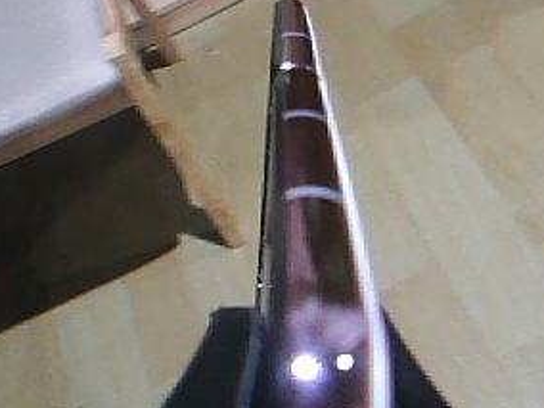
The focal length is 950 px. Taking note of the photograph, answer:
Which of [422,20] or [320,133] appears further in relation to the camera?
[422,20]

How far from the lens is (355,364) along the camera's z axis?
2.67 inches

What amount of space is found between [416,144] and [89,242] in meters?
0.555

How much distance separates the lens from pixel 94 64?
45.15 inches

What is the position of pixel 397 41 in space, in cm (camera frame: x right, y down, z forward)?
(21.4, -27.6, 157.9)

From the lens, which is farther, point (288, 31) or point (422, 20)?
point (422, 20)

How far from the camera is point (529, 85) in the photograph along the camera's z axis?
1441 mm

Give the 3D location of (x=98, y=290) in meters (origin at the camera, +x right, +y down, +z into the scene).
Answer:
(-0.270, 0.134, 1.497)

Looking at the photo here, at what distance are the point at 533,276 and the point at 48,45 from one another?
70.3 cm

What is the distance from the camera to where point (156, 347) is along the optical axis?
140.4 cm

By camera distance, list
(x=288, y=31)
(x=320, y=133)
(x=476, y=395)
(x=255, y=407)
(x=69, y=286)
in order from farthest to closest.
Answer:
1. (x=69, y=286)
2. (x=476, y=395)
3. (x=288, y=31)
4. (x=320, y=133)
5. (x=255, y=407)

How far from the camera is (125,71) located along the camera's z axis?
1154 mm

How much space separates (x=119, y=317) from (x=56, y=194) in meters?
0.301

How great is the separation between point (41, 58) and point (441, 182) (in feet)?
1.976

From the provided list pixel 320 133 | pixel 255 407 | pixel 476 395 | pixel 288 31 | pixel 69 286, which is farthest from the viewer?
pixel 69 286

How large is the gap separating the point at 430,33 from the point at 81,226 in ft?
2.186

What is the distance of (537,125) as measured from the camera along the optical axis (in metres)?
1.396

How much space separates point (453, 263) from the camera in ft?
4.327

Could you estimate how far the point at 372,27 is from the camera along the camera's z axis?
1.615 meters

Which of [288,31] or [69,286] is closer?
[288,31]

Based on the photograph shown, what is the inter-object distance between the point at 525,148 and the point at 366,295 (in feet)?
4.456

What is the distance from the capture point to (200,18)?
5.765ft

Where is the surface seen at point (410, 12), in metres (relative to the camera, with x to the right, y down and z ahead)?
(0.241, -0.330, 1.603)
